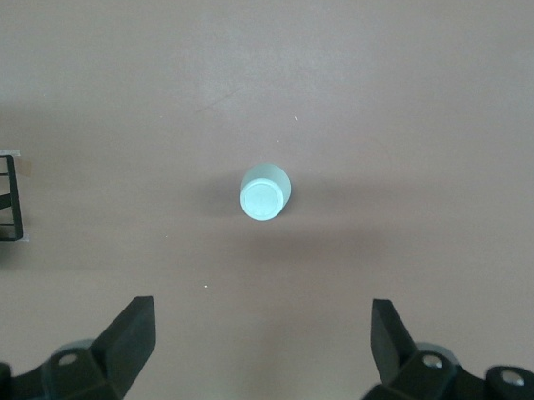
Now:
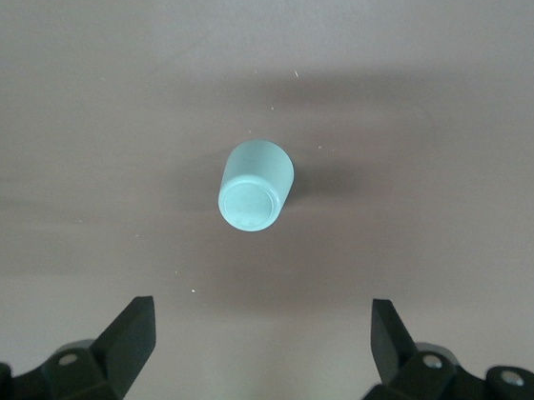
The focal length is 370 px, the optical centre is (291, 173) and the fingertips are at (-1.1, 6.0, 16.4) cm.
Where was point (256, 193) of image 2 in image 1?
[267, 191]
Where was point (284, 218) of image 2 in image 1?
[283, 223]
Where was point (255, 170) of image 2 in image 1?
[267, 176]
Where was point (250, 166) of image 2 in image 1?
[263, 174]
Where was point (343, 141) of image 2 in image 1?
[327, 166]
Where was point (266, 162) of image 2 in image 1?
[274, 173]
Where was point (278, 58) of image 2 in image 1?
[284, 107]
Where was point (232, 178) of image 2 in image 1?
[250, 181]
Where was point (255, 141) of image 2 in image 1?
[265, 163]
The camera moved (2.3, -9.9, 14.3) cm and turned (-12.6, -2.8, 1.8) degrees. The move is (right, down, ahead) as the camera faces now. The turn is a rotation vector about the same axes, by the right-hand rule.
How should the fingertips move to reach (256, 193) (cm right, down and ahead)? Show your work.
Match in image 1: (267, 191)
Lens distortion: small
Corrected for the turn = (267, 191) rotated by (12.6, 2.8, -1.8) degrees = (284, 110)
Parallax in y = 110 − 193 = -83 px
Pixels from centre = 110 − 173 = -63 px
Depth = (focal length × move down − pixels from centre × move ahead) / parallax = (370 × (-9.9) − (-63) × 14.3) / (-83) = (-3663 − (-900.9)) / (-83) = -2762.1 / (-83) = 33.3 cm
Right of the camera = (x − centre x) × depth / focal length = (256 − 291) × 33.3 / 370 = -3.1 cm
Down from the camera = (y − centre y) × depth / focal length = (193 − 173) × 33.3 / 370 = 1.8 cm
From the fingertips = (right, down, depth) − fingertips = (-3.1, 1.8, 33.3) − (-1.1, 6.0, 16.4) = (-2.0, -4.2, 16.9) cm
Between the fingers? no
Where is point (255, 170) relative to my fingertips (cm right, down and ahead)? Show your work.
Match in image 1: (267, 176)
Lens distortion: small
Corrected for the turn = (267, 176) rotated by (12.6, 2.8, -1.8) degrees = (284, 94)
Parallax in y = 94 − 170 = -76 px
Pixels from centre = 94 − 173 = -79 px
Depth = (focal length × move down − pixels from centre × move ahead) / parallax = (370 × (-9.9) − (-79) × 14.3) / (-76) = (-3663 − (-1129.7)) / (-76) = -2533.3 / (-76) = 33.3 cm
Right of the camera = (x − centre x) × depth / focal length = (255 − 291) × 33.3 / 370 = -3.2 cm
Down from the camera = (y − centre y) × depth / focal length = (170 − 173) × 33.3 / 370 = -0.3 cm
From the fingertips = (right, down, depth) − fingertips = (-3.2, -0.3, 33.3) − (-1.1, 6.0, 16.4) = (-2.1, -6.3, 16.9) cm
Between the fingers? no
